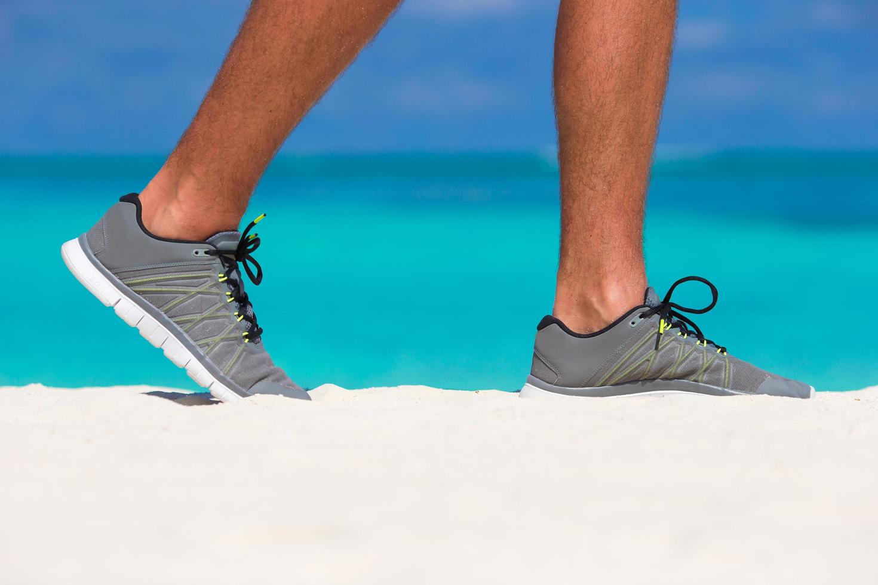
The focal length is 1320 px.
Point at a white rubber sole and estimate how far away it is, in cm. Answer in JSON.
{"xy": [555, 394], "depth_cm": 131.1}
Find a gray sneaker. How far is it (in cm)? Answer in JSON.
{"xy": [645, 358], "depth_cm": 130.6}
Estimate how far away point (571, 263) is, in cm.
129.5
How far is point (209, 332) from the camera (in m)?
1.28
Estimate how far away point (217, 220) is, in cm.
127.2
